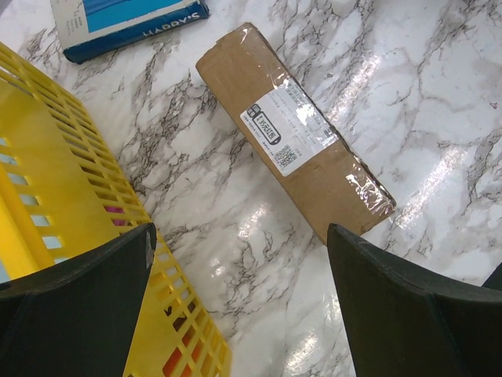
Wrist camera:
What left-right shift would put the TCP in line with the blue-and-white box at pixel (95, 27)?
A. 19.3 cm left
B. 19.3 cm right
A. 19.3 cm left
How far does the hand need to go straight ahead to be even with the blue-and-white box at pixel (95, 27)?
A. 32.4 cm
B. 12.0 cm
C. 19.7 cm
A. 32.4 cm
